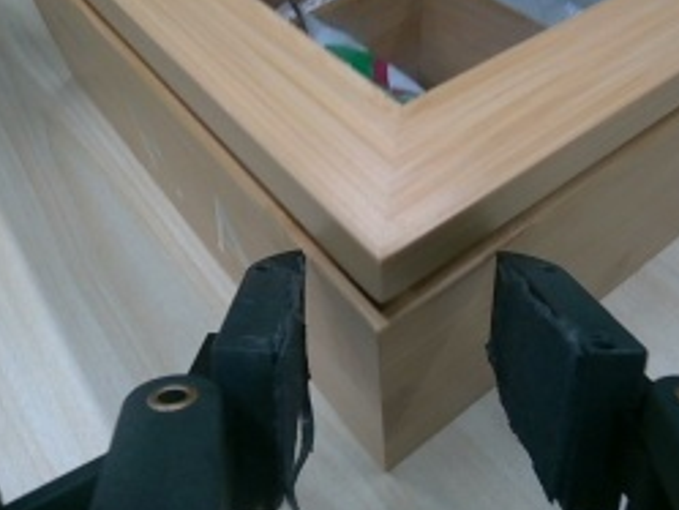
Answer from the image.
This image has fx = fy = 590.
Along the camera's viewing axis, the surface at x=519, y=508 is 0.15 metres out.
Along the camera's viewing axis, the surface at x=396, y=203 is 0.09 metres out.
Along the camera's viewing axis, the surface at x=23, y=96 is 0.27 metres out.
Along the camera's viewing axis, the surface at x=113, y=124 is 0.24 metres out.
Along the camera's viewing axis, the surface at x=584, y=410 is 0.07 metres out.
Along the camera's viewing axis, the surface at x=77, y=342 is 0.19 metres out.
